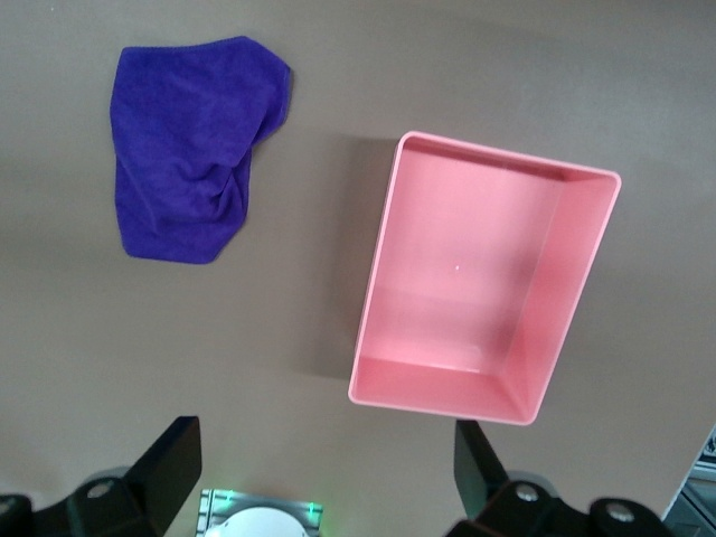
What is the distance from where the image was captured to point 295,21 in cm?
48.2

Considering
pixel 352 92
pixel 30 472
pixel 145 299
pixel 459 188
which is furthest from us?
pixel 30 472

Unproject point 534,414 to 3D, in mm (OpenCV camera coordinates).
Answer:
(217, 181, 540)

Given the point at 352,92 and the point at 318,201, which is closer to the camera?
the point at 352,92

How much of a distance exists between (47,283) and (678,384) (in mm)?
916

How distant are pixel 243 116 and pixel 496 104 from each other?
0.30 meters

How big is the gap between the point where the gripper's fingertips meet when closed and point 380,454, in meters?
0.56

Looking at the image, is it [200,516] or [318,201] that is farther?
[200,516]

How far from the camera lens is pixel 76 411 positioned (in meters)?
0.63

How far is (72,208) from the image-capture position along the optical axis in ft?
1.77

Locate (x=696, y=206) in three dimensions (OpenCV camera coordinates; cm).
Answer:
(44.3, -8.4, 56.5)

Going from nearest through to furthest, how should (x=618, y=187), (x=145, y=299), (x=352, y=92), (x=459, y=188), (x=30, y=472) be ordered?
(x=618, y=187) → (x=352, y=92) → (x=459, y=188) → (x=145, y=299) → (x=30, y=472)

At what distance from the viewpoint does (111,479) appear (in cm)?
11.1

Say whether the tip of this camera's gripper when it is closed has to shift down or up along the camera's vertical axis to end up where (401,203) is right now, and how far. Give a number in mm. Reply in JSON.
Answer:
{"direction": "up", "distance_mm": 145}

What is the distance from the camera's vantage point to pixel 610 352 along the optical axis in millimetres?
631

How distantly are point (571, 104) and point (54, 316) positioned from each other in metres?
0.72

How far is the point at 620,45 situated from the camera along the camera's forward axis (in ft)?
1.64

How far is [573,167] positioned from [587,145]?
0.267ft

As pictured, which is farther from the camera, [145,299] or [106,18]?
[145,299]

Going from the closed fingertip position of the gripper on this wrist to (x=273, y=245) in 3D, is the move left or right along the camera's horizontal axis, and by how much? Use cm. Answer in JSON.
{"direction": "left", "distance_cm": 10.3}

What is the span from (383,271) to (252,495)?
17.03 inches

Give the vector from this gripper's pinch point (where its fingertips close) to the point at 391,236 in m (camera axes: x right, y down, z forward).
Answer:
(0.050, -0.103, 0.398)

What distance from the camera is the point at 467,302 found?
59.4 centimetres

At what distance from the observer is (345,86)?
50.5cm

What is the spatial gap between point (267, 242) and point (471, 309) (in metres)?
0.29

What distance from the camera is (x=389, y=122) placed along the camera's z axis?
51.9 centimetres

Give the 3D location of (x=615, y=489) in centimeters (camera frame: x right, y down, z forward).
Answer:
(42.5, 36.6, 71.5)
